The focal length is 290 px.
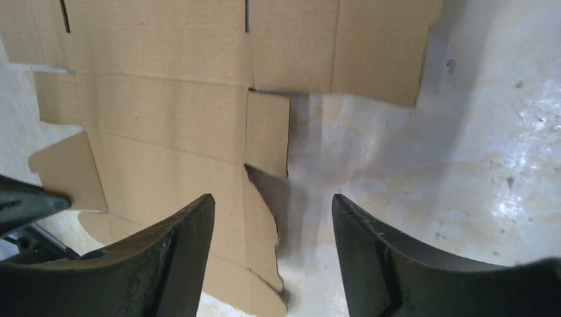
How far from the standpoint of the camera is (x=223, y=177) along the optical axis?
210 mm

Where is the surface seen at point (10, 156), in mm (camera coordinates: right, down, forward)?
(-412, -5, 430)

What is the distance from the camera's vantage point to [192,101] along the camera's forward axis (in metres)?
0.200

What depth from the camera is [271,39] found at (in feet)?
0.512

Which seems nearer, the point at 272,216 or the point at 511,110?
the point at 511,110

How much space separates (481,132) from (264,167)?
4.54 inches

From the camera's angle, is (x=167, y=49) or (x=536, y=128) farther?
(x=167, y=49)

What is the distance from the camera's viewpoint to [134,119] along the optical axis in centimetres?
23.5

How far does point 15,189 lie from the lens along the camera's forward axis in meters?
0.241

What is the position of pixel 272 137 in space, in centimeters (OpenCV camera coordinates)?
(-0.5, -1.4, 17.2)

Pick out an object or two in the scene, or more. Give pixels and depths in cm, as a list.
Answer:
- sheet (166,125): 22.0 cm

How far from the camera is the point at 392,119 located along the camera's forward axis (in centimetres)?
14.1

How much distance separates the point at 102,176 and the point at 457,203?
294 mm

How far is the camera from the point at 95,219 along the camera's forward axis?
1.022 feet

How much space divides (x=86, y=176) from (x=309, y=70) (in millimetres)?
245

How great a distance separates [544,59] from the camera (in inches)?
4.21

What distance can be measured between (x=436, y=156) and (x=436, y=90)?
31mm
